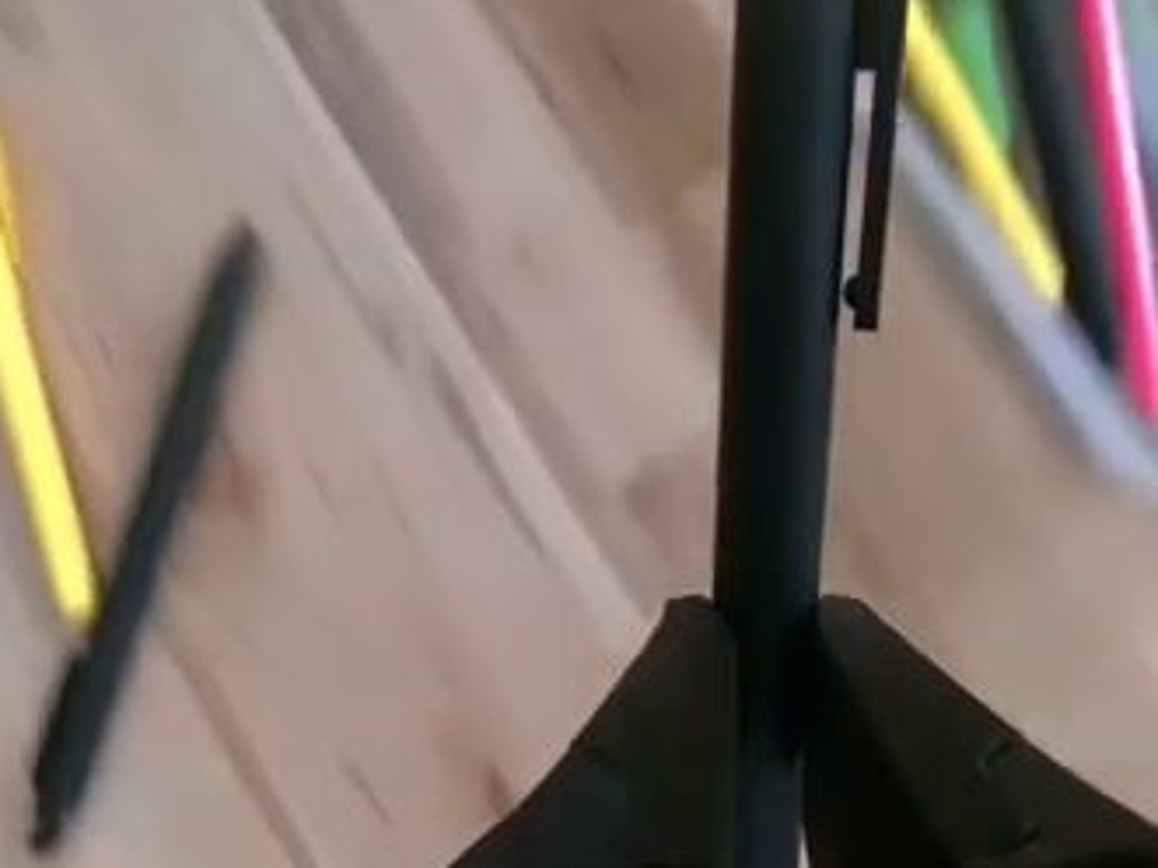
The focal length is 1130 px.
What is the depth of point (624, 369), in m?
0.256
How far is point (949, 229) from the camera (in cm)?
25.3
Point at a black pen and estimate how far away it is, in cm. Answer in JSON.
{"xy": [92, 673], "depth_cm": 24.7}
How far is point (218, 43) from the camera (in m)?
0.271
